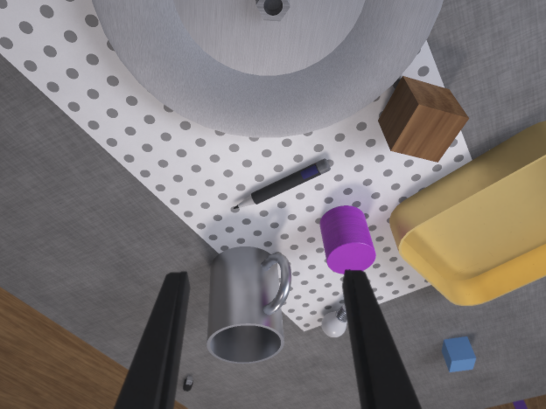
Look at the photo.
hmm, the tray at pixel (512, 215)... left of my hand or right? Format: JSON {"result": "right"}
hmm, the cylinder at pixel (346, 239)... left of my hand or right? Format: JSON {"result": "right"}
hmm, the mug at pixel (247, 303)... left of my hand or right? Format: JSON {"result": "left"}
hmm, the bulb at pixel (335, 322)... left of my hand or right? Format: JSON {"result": "right"}
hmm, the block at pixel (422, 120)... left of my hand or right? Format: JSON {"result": "right"}
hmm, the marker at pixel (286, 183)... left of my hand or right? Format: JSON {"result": "right"}
